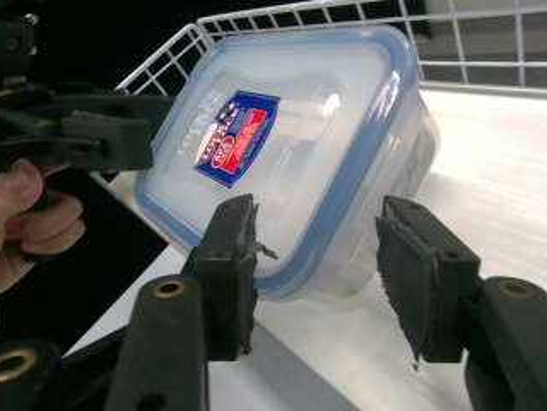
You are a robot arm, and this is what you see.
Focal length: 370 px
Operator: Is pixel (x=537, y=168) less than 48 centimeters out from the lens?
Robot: yes
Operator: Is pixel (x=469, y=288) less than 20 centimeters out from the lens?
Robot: yes
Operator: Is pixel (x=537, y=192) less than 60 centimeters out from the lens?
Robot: yes
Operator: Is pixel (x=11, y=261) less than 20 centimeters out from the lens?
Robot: no
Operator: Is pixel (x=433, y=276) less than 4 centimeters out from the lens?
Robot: no
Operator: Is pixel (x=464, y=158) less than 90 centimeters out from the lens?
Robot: yes
